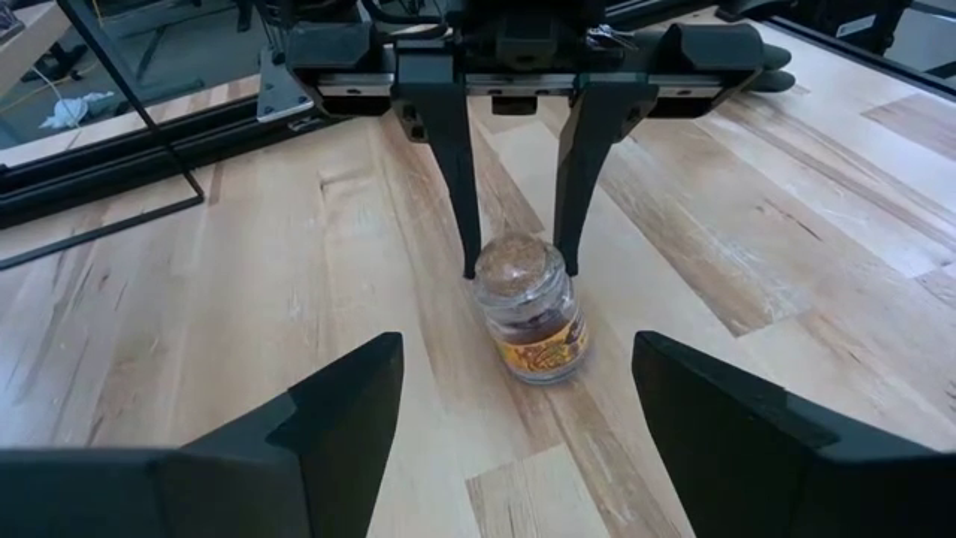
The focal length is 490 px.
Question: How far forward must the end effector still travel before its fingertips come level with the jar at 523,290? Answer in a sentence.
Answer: To be level with the jar at 523,290, the gripper must still advance 8.0 cm.

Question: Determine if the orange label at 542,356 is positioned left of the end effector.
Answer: no

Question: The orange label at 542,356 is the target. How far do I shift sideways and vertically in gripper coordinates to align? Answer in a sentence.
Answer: To line the gripper up with the orange label at 542,356 in its own frame, it should move 1.6 cm right and 4.7 cm down.

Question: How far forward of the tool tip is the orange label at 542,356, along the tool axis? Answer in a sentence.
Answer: For the fingertips to be even with the orange label at 542,356, the arm must advance 8.4 cm.

